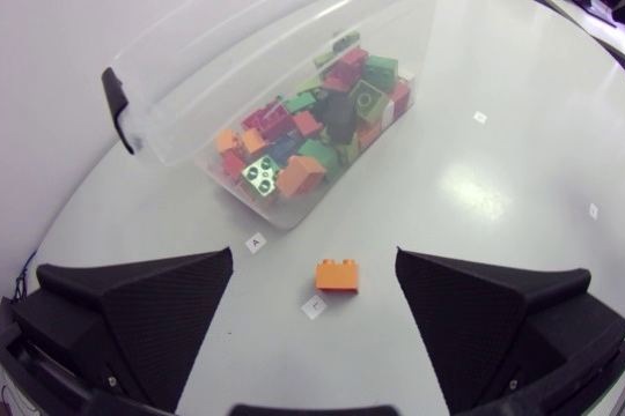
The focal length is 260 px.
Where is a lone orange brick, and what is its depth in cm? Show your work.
Position in the image: (338, 275)
Opposite edges: (315, 276), (358, 276)
Apparent span = 358 - 315 = 43 px
Real span ≈ 3.2 cm
Depth = focal length * real span / apparent span = 260 * 3.2 / 43 = 19.3 cm
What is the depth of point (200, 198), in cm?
28.9
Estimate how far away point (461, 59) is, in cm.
32.2
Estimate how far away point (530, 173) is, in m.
0.217
